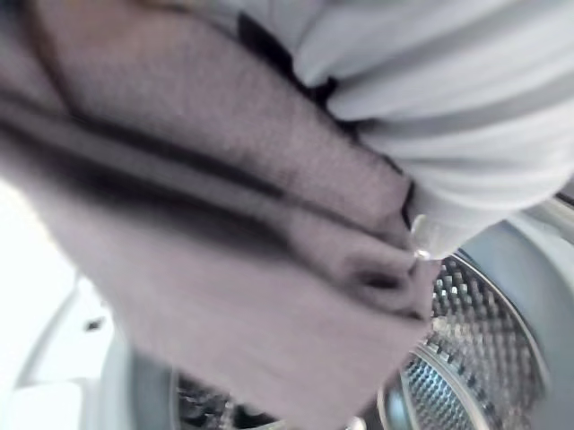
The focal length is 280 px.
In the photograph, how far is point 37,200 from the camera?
0.213 feet

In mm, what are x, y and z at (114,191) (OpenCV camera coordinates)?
(-42, -9, 66)

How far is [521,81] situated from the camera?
0.04m

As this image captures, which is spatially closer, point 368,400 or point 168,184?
point 168,184

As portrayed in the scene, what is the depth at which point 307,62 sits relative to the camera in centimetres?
5.2

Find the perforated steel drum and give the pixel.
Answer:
(475, 340)

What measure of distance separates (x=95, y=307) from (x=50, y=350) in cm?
3.8

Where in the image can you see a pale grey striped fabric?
[448, 99]

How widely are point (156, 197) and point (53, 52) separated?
1.24 inches

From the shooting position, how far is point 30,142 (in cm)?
6.1

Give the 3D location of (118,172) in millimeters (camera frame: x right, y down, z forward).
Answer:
(-40, -14, 65)

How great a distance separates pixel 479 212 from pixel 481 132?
27 mm

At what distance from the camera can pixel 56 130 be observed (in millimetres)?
61

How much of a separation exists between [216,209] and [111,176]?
0.98 inches

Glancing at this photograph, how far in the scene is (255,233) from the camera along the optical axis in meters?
0.07

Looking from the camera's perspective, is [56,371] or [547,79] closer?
[547,79]

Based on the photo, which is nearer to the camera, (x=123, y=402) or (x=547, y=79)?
(x=547, y=79)

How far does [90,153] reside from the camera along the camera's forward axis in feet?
0.21

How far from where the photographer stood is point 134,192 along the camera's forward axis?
0.07m
